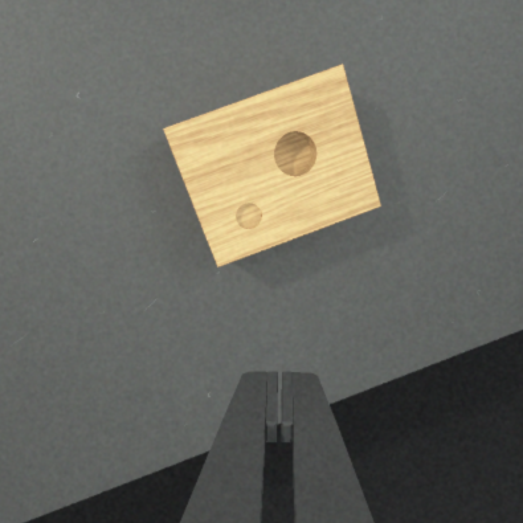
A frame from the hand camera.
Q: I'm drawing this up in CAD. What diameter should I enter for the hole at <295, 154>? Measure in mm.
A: 26 mm
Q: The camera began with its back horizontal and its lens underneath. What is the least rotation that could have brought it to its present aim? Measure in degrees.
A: 14°
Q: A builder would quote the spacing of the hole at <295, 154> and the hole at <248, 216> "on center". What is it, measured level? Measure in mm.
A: 46 mm
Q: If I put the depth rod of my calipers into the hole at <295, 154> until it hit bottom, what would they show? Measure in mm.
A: 16 mm
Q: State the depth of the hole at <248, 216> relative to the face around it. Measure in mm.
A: 4 mm
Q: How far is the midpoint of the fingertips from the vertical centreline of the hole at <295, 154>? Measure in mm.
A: 62 mm
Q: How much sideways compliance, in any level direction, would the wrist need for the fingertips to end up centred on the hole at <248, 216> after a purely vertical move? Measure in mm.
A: 17 mm
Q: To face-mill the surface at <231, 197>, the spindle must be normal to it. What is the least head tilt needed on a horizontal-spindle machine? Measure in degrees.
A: 90°
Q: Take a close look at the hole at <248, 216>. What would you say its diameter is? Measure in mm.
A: 16 mm
